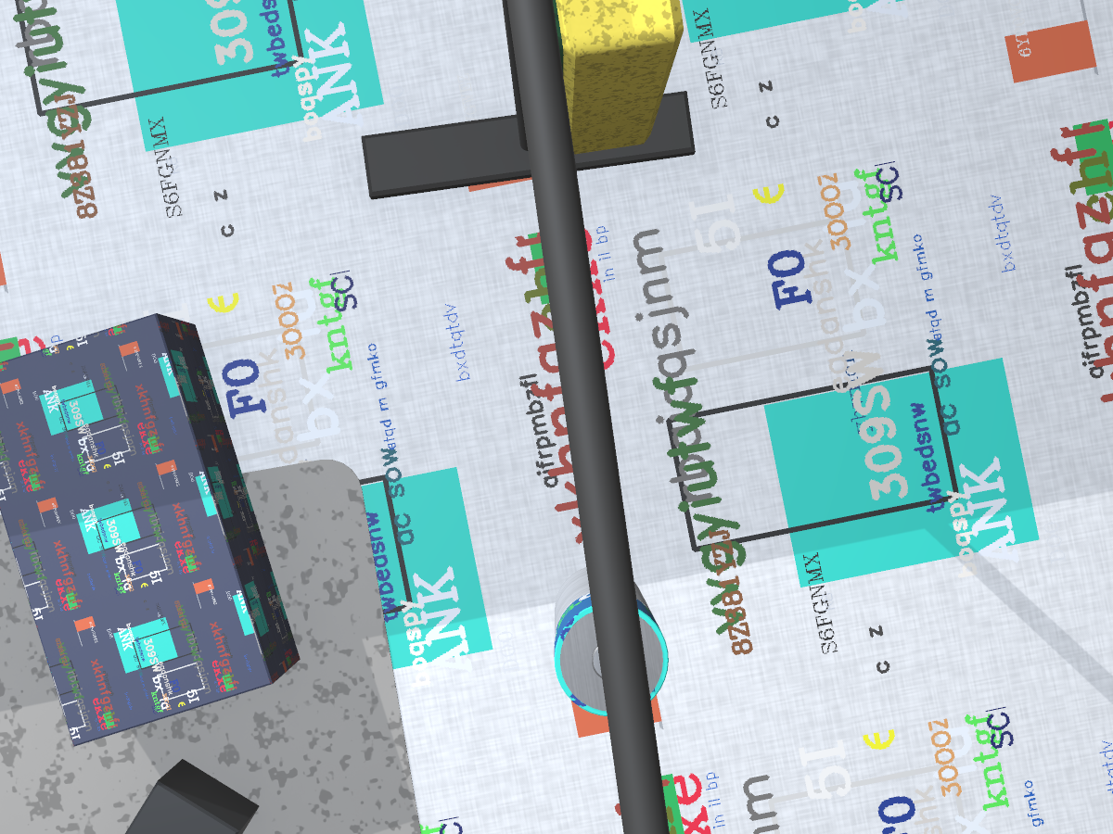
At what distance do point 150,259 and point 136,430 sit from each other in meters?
0.110

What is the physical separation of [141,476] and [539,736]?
0.750ft

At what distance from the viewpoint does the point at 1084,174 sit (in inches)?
26.68

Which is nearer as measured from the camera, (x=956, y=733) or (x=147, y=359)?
(x=147, y=359)

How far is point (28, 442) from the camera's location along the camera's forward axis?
0.608m

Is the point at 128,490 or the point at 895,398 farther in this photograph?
the point at 895,398

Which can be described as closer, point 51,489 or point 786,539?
point 51,489

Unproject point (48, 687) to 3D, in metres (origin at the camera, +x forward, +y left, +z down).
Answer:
(0.674, 0.249, 0.133)

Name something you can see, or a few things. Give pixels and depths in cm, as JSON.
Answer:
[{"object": "box", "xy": [135, 528], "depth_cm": 60.8}]

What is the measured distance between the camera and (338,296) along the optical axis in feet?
2.221

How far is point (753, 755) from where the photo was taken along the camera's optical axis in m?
0.675

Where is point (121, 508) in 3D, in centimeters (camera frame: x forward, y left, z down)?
(60.8, 19.3, 4.0)

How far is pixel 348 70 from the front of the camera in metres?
0.678

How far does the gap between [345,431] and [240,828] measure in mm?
193

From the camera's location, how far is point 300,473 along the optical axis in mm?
675

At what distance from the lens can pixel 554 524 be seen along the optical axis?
0.676 m

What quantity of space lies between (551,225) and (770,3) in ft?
1.595

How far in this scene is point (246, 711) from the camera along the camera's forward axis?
2.212ft
